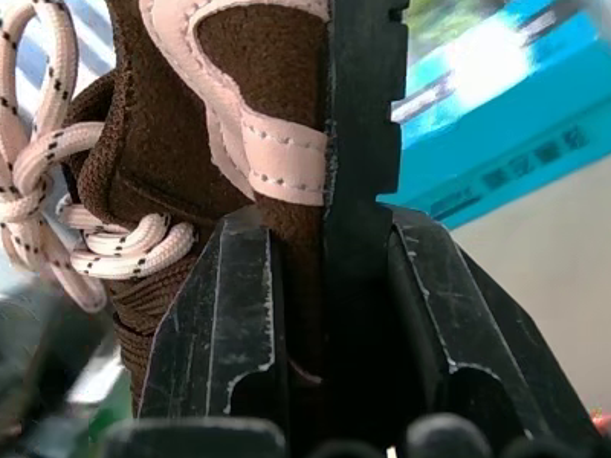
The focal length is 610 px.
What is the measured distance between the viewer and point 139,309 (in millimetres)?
111

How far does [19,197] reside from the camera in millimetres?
111

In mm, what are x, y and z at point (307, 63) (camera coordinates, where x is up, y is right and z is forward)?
(19, 0, 70)

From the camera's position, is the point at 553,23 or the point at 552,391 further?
the point at 553,23

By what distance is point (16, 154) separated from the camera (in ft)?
0.333

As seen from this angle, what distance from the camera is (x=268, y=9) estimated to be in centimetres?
6.9

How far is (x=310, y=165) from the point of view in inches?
2.85

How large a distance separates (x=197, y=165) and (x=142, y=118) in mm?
12

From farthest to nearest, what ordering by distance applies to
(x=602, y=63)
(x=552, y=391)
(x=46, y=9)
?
(x=602, y=63) > (x=46, y=9) > (x=552, y=391)

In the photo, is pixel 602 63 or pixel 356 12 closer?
pixel 356 12

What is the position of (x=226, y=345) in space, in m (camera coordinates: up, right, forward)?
(-0.012, -0.008, 0.063)

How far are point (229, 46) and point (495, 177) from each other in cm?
43.7

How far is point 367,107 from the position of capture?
71mm

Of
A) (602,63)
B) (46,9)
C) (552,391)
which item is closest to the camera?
(552,391)

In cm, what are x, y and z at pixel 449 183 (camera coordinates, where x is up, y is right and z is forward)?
(3.6, 11.4, 48.5)

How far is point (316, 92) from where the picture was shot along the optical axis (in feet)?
0.230

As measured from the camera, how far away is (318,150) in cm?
7.2

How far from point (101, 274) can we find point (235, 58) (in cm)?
5.3

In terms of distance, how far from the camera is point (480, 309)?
6.8 cm

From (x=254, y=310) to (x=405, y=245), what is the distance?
22mm

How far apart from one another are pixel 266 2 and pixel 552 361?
0.050 metres

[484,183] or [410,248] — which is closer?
[410,248]
